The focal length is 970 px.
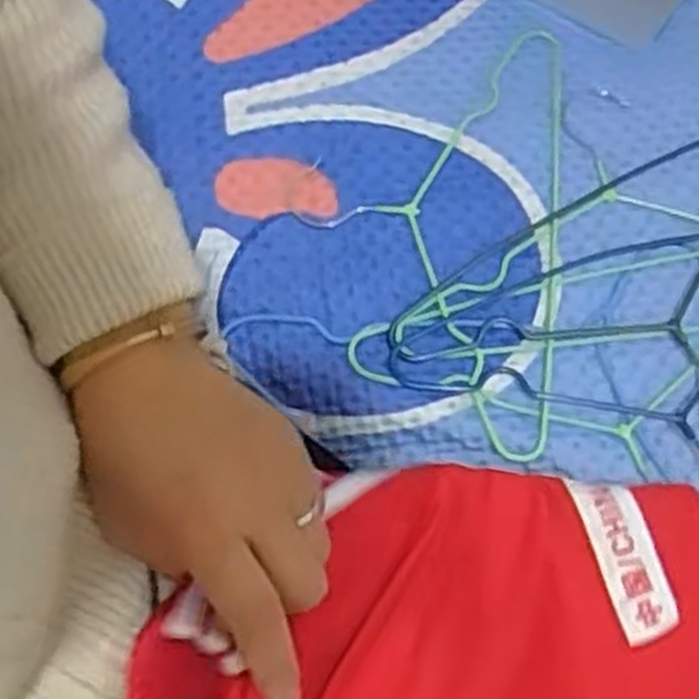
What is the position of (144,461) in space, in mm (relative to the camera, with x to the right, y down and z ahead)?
(-73, 40, 364)

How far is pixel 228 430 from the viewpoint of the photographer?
14.80 inches

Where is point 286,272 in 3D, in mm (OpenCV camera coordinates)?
(-38, -48, 598)

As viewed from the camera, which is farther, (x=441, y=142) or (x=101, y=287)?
(x=441, y=142)

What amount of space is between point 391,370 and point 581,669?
191mm

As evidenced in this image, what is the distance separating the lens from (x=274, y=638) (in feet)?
1.168

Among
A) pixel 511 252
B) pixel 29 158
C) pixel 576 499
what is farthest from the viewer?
pixel 511 252

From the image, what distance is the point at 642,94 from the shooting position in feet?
2.004

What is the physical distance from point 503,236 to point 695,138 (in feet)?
0.468

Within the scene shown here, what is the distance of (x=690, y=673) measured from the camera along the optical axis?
50.0 centimetres

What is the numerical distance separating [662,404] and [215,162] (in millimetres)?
308

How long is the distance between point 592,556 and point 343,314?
0.199 metres

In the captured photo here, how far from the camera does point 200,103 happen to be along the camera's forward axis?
24.40 inches

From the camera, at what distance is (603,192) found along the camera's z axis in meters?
0.594

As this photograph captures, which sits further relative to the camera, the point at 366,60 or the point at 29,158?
the point at 366,60

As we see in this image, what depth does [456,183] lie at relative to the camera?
60.5 centimetres

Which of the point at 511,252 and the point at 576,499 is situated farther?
the point at 511,252

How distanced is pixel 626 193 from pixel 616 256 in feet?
0.137

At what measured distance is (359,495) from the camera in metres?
0.467

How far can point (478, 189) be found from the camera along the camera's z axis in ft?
1.985

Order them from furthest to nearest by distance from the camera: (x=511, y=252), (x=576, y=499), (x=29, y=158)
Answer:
(x=511, y=252) > (x=576, y=499) > (x=29, y=158)

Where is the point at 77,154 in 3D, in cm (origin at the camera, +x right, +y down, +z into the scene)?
(-10.4, -7.5, 37.6)

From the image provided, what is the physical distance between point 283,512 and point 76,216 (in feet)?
0.448
